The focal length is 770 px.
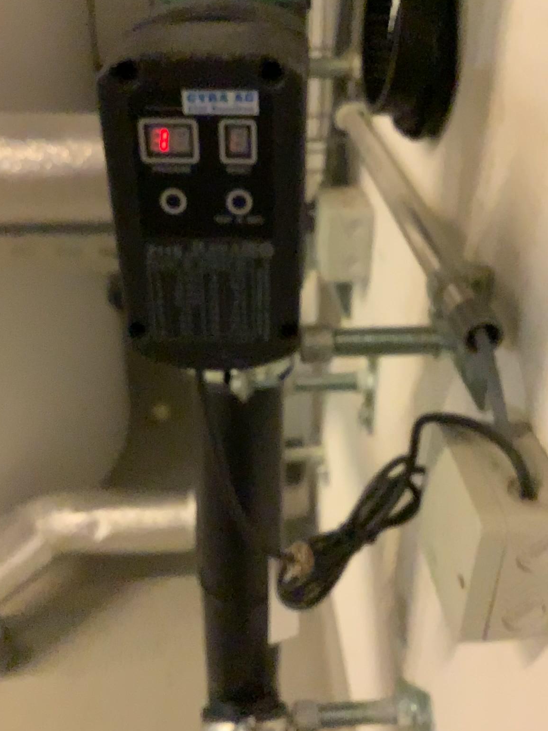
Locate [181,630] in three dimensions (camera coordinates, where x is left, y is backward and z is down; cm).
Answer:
(15, -127, 43)

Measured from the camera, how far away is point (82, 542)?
3.98ft

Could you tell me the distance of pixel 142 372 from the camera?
1.64 m

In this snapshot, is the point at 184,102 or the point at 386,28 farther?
the point at 386,28

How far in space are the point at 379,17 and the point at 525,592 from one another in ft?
1.52

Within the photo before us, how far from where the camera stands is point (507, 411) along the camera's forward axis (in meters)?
0.43

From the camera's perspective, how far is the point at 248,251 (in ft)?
0.96

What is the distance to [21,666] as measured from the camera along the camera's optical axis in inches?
47.3

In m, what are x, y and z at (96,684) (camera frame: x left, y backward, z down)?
(0.27, -1.18, 0.48)

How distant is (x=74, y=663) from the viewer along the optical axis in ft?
3.97

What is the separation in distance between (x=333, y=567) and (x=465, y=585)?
11 centimetres

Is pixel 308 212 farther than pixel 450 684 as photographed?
No

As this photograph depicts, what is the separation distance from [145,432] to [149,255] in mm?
1490

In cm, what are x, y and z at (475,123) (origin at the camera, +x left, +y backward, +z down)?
(-12, -47, -15)

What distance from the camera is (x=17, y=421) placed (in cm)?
130

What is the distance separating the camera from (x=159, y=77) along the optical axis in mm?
268

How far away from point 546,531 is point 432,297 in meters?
0.19

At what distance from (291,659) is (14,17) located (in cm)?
103

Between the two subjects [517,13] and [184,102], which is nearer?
[184,102]

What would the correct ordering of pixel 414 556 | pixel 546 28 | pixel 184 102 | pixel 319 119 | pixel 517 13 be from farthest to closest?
pixel 319 119
pixel 414 556
pixel 517 13
pixel 546 28
pixel 184 102

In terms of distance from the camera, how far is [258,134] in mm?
266

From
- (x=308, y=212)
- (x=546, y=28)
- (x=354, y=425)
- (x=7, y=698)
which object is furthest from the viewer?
(x=7, y=698)

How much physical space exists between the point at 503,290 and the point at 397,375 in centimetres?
29
